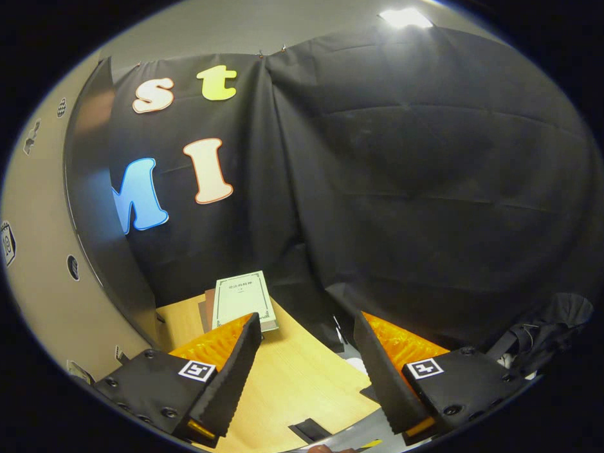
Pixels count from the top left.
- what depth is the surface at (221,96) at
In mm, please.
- It's about 709 millimetres away.
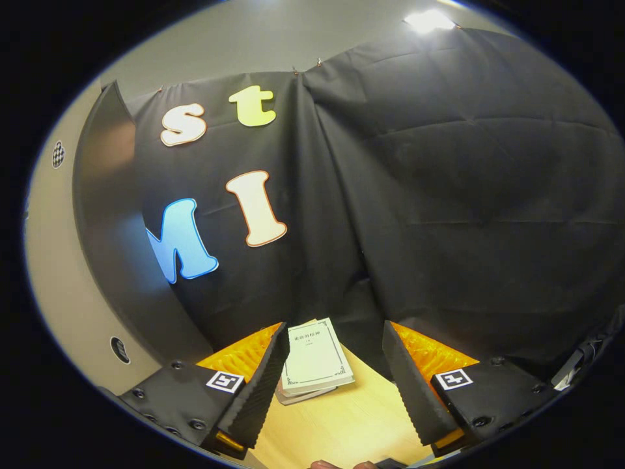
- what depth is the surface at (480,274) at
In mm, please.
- It's about 488 millimetres away.
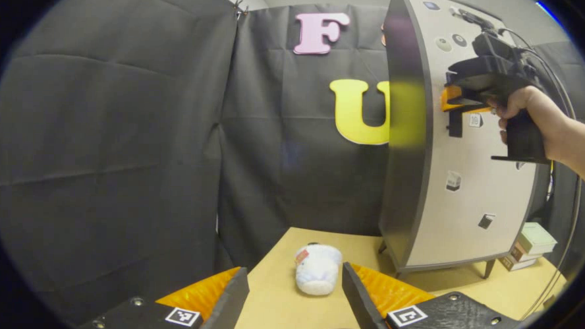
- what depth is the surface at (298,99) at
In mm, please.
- It's about 855 millimetres away.
